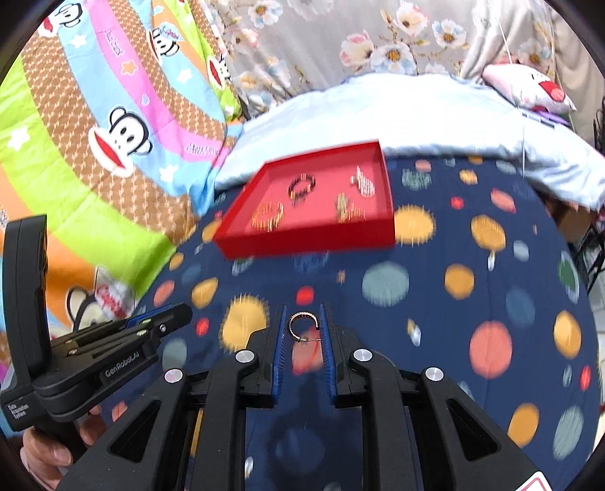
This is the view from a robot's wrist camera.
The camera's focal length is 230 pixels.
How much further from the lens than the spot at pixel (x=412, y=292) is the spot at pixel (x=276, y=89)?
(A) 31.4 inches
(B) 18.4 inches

(A)

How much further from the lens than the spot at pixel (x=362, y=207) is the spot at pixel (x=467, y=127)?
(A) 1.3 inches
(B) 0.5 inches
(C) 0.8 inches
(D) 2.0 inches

(D)

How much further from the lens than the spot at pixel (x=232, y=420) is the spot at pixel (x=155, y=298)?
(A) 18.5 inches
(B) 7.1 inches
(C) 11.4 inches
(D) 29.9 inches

(C)

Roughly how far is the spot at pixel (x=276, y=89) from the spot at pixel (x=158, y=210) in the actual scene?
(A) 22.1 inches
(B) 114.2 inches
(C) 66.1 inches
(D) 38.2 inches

(D)

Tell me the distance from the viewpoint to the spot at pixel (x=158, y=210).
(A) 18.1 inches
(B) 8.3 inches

(A)

